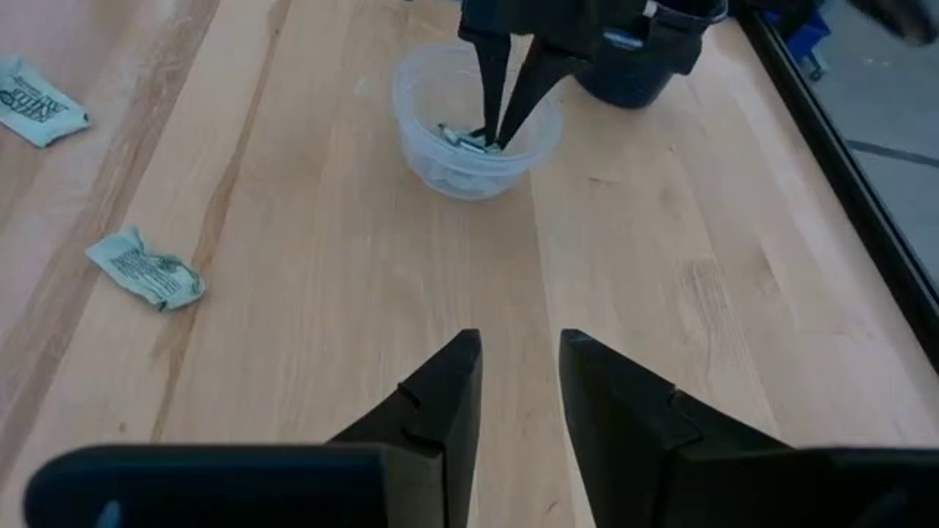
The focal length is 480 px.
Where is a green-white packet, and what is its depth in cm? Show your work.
Location: (151, 273)
Opposite edges: (105, 239), (190, 301)
Span in pixels = sqrt((190 - 105)^2 + (301 - 239)^2) = 105 px
True span ≈ 5.3 cm
Depth = focal length * true span / span in pixels = 480 * 5.3 / 105 = 24.2 cm
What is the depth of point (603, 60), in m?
0.384
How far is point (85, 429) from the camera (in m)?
0.194
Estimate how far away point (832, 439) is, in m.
0.287
